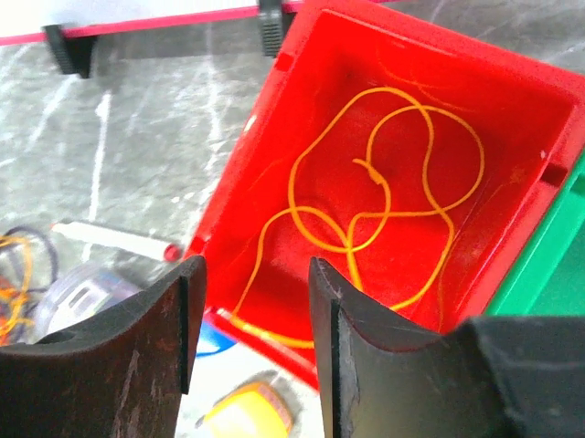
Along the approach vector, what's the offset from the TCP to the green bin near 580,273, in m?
0.027
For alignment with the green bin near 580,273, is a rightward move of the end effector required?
yes
